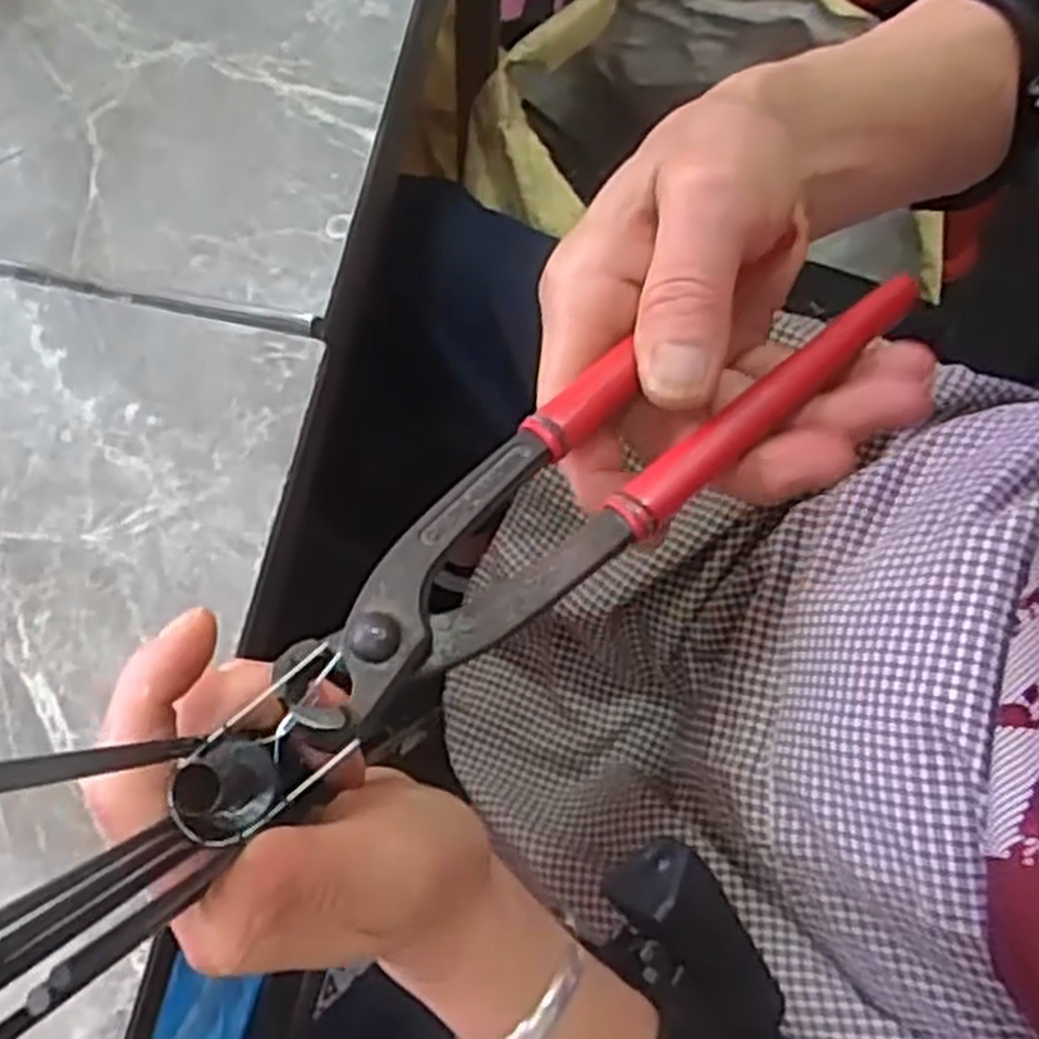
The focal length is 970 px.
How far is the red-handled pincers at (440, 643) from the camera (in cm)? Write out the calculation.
Endpoints: (330, 749), (888, 280)
True span ≈ 18.4 cm
Apparent span = √((888 - 330)² + (749 - 280)²) = 729 px
Depth = focal length × true span / apparent span = 970 × 18.4 / 729 = 24.5 cm
